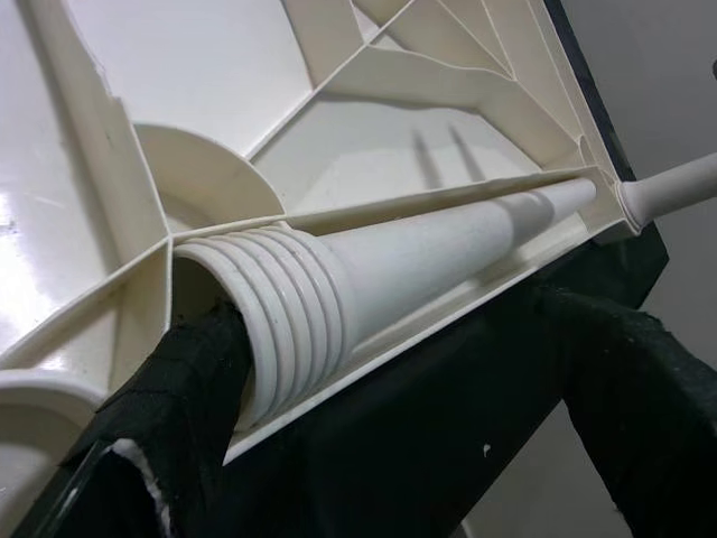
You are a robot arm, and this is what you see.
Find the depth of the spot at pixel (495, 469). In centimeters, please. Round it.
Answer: Roughly 23cm.
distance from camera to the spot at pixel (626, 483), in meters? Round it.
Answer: Looks like 0.07m.
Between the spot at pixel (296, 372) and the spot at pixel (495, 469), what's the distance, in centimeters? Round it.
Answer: Best guess: 18cm.
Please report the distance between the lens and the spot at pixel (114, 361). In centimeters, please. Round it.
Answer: I'd say 10cm.
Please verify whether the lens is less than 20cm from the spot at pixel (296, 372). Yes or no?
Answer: yes
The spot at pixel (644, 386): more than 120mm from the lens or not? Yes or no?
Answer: no
